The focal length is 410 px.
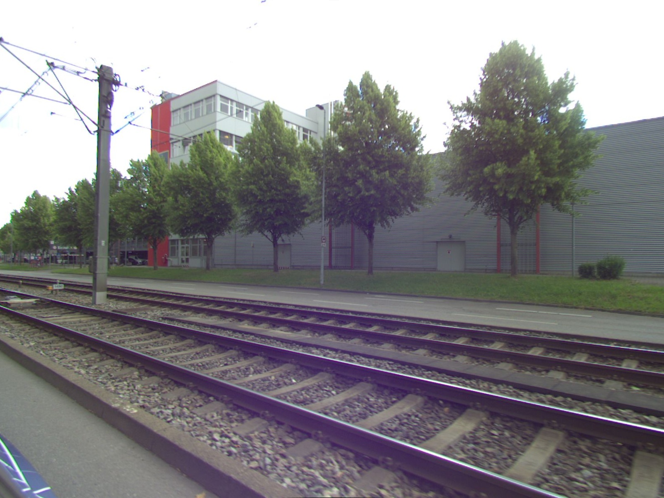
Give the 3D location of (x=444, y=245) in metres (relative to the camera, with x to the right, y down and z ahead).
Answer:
(8.64, -0.28, 31.61)

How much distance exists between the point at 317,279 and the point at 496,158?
13443mm

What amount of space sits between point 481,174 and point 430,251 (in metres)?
12.6

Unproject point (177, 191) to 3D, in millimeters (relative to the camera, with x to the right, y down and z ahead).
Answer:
(-13941, -5031, 37539)

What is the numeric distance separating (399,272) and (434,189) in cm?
748

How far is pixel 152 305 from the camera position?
512 inches

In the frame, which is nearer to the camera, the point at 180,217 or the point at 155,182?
the point at 180,217

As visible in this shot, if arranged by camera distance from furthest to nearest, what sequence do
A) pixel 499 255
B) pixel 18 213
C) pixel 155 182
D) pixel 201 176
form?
pixel 18 213
pixel 155 182
pixel 201 176
pixel 499 255

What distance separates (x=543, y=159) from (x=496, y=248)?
9777 millimetres

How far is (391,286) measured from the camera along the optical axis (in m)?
23.0

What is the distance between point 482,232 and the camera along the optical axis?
29.7 meters

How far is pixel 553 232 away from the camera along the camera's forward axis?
26812 millimetres

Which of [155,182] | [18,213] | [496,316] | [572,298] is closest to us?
[496,316]

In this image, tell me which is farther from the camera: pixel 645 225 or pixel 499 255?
pixel 499 255

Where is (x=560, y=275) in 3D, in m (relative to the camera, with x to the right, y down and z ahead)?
(12.19, 1.38, 21.92)

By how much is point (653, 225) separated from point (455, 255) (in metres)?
12.0

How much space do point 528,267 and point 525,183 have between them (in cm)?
1035

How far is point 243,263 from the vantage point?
43.9 meters

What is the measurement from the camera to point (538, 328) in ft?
31.2

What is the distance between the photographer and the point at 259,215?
31.3 meters

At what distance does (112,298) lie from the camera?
15.3m

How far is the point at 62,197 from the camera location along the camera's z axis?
184ft

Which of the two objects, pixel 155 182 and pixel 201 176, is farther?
pixel 155 182
